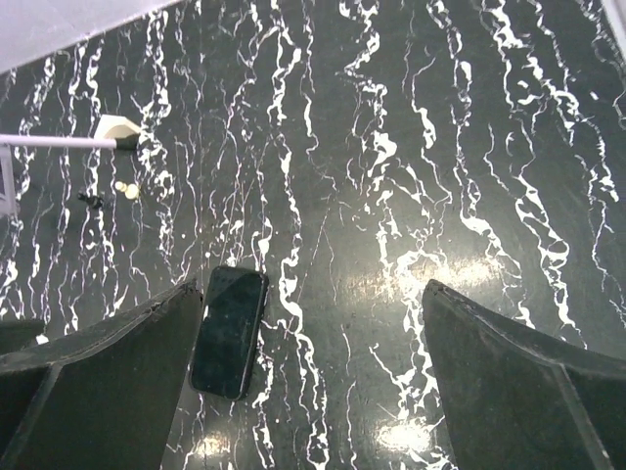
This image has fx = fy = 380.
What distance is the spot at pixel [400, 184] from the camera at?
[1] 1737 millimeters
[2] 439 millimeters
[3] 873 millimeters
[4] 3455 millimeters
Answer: 2
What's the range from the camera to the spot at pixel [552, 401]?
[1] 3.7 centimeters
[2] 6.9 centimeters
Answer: 2
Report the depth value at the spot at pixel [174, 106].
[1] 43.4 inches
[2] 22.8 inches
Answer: 2
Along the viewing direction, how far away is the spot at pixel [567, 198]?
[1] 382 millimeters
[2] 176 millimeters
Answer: 1
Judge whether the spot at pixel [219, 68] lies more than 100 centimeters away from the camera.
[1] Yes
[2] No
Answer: 2
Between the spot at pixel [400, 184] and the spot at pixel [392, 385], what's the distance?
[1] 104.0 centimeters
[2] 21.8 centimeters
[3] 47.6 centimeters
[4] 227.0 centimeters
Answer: 2
